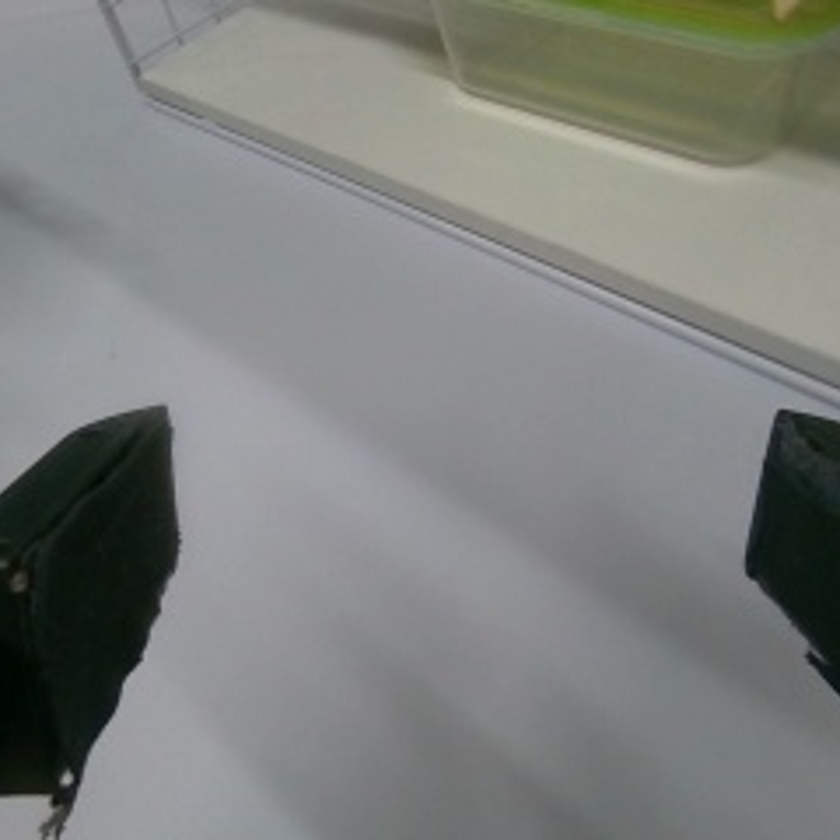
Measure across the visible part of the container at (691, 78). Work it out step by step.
Actual size: about 12.5 cm
Edges: (460, 82), (824, 82)
Size in the image = 824 - 460 = 364 px
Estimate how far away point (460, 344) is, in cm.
23.7
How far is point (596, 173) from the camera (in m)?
0.26
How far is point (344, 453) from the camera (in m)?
0.22
